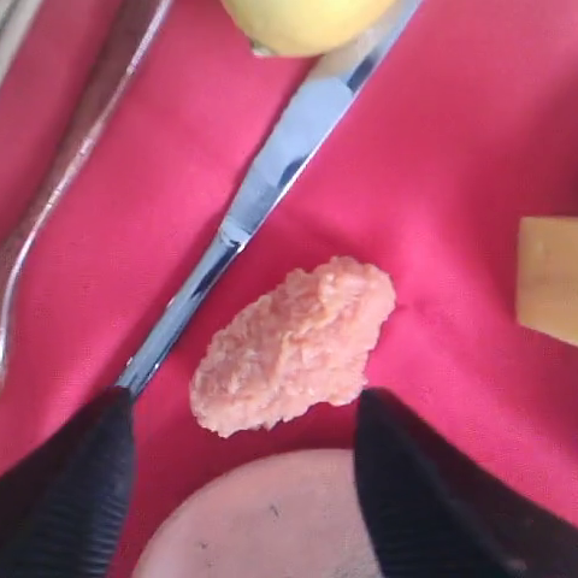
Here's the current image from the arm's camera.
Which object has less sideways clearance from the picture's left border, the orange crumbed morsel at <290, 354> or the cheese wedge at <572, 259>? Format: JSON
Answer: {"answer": "the orange crumbed morsel"}
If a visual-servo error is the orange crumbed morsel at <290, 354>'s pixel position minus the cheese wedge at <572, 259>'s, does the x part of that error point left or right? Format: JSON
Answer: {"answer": "left"}
